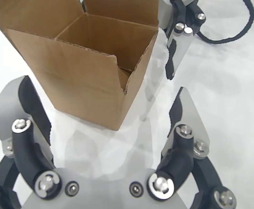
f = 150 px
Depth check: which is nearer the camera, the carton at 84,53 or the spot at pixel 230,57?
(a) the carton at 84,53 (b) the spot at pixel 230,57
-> (a) the carton at 84,53
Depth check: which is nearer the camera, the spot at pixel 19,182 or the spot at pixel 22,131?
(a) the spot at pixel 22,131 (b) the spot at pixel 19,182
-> (a) the spot at pixel 22,131
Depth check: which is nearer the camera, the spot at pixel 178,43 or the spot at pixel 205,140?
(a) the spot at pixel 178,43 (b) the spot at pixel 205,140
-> (b) the spot at pixel 205,140
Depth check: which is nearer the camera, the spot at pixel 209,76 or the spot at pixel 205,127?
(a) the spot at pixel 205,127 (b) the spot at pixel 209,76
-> (a) the spot at pixel 205,127
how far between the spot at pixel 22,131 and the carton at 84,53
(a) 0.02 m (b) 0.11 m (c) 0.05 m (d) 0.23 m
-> (c) 0.05 m
